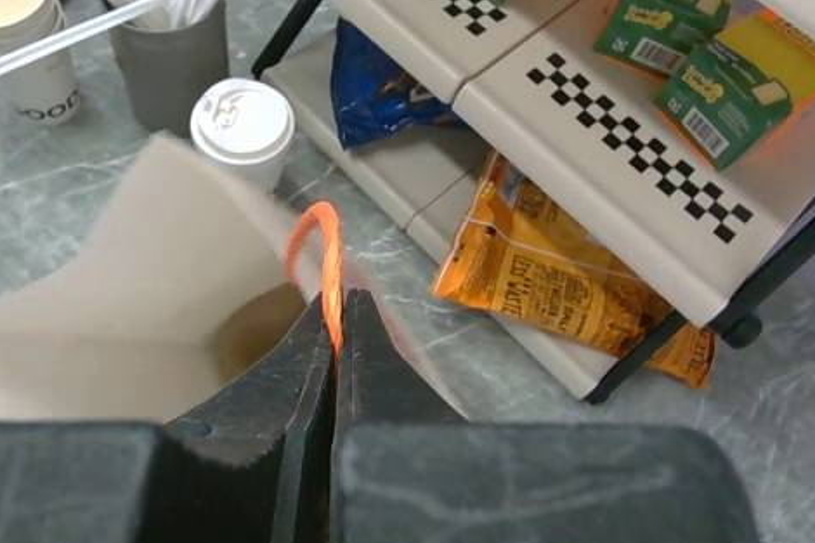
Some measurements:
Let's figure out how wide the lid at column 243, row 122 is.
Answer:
approx. 8.6 cm
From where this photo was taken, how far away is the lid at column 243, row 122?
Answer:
approx. 59.0 cm
